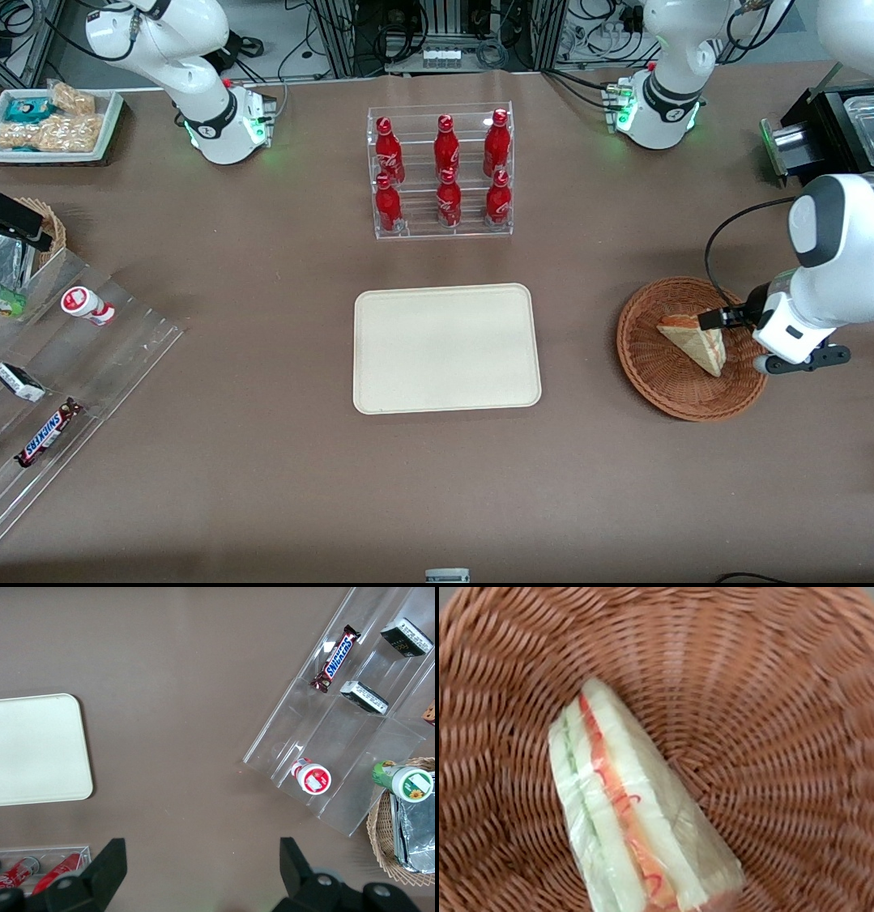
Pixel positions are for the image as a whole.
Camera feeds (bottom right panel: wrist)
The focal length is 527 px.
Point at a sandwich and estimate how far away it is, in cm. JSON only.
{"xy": [631, 835], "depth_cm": 23.7}
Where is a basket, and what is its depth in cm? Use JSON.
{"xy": [812, 672], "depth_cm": 30.5}
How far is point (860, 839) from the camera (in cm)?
32.0
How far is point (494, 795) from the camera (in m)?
0.325
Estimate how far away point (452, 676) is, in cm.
26.8
